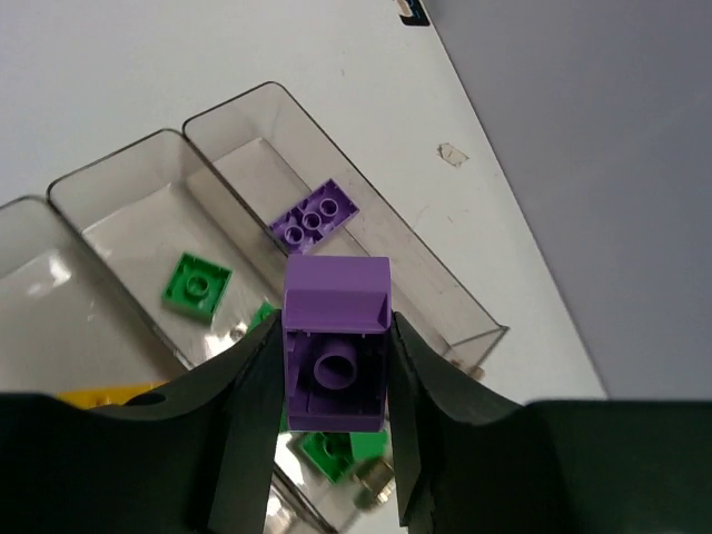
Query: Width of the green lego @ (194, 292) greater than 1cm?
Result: yep
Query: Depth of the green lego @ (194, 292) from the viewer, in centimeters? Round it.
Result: 26cm
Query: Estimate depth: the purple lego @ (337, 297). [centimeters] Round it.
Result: 13cm
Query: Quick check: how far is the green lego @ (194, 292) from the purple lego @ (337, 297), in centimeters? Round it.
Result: 17cm
